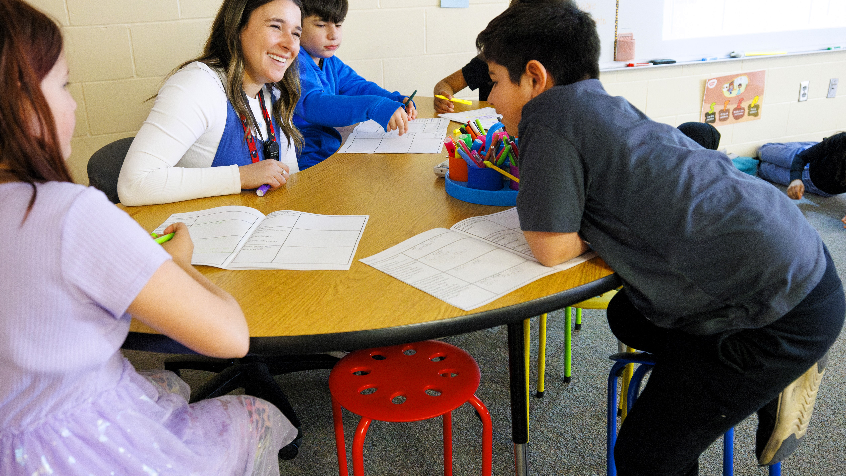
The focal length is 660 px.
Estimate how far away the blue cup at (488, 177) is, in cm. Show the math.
Opposite edges: (467, 176), (503, 181)
True size ≈ 7.7 cm
Size in pixels = √((503 − 467)² + (181 − 176)²) = 36 px
Depth = focal length × true size / size in pixels = 660 × 7.7 / 36 = 141.2 cm
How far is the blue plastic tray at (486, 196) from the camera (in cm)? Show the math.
Opposite edges: (445, 188), (517, 194)
True size ≈ 15.1 cm
Size in pixels = √((517 − 445)² + (194 − 188)²) = 72 px
Depth = focal length × true size / size in pixels = 660 × 15.1 / 72 = 138.4 cm
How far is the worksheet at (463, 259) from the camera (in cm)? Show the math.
Opposite edges: (361, 262), (593, 254)
True size ≈ 38.1 cm
Size in pixels = √((593 − 361)² + (262 − 254)²) = 232 px
Depth = focal length × true size / size in pixels = 660 × 38.1 / 232 = 108.4 cm
